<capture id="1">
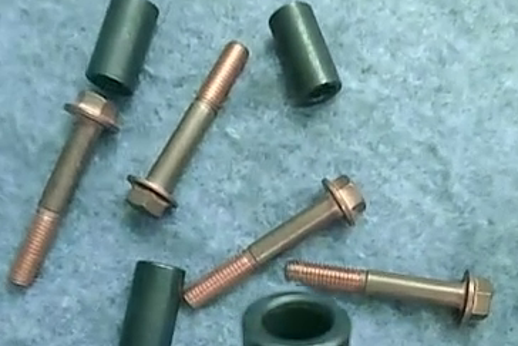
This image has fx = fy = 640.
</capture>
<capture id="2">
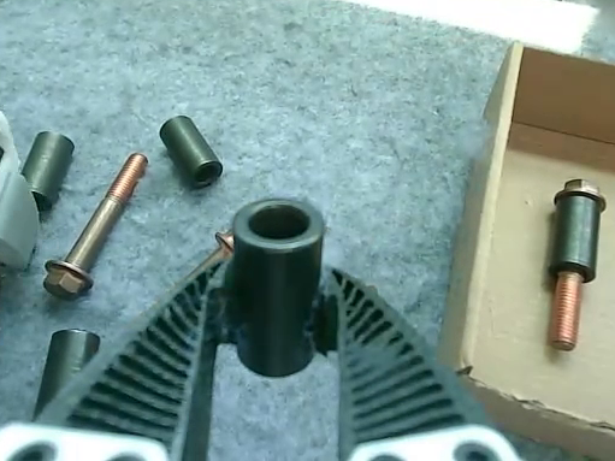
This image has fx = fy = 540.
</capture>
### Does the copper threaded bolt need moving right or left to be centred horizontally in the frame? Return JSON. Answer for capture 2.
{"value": "right"}

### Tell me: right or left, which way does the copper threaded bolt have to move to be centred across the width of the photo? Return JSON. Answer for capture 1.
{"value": "left"}

